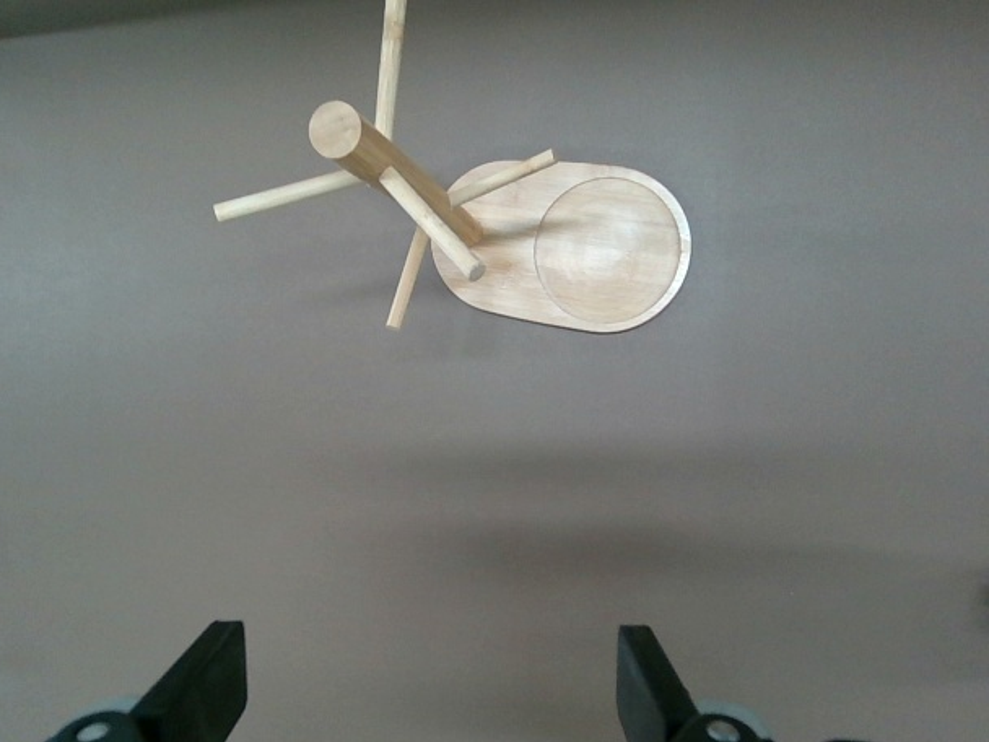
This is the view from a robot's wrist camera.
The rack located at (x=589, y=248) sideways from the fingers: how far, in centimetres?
10.6 centimetres right to line up with the rack located at (x=589, y=248).
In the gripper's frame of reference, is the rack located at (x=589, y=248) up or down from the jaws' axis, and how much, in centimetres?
The up/down offset of the rack located at (x=589, y=248) from the tool axis, in the gripper's own frame, is 15.4 centimetres up.
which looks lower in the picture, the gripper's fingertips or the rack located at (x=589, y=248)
The gripper's fingertips are lower in the picture.
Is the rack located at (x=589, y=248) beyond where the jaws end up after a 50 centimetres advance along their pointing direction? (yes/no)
No
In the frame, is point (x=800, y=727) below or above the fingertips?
In the frame, point (x=800, y=727) is below the fingertips.
